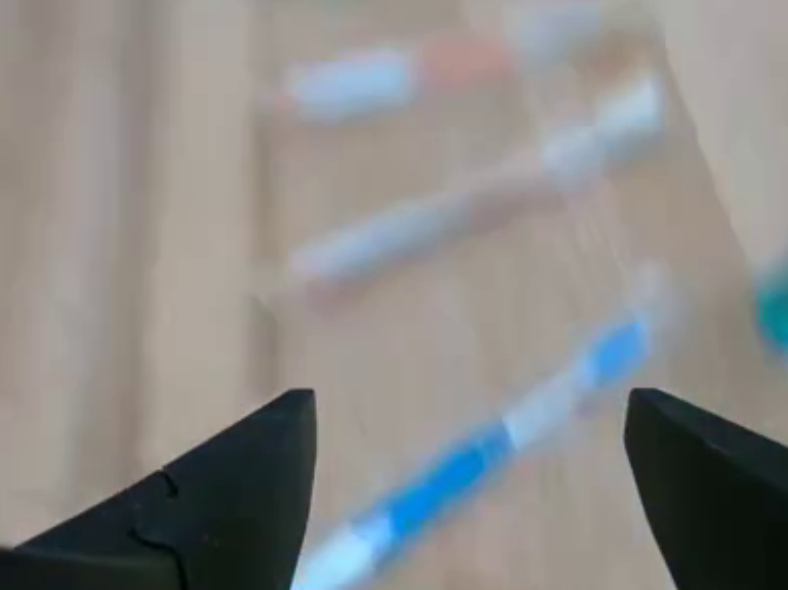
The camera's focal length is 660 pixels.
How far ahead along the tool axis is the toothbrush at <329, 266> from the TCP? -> 0.149 m.
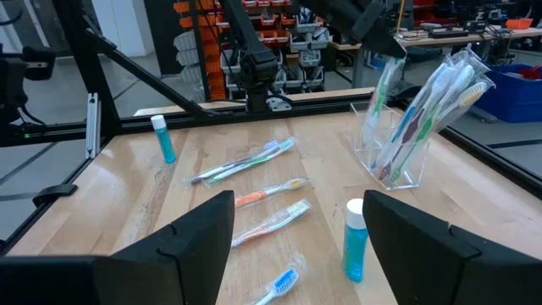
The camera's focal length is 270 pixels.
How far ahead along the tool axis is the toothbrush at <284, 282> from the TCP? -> 0.124 m.
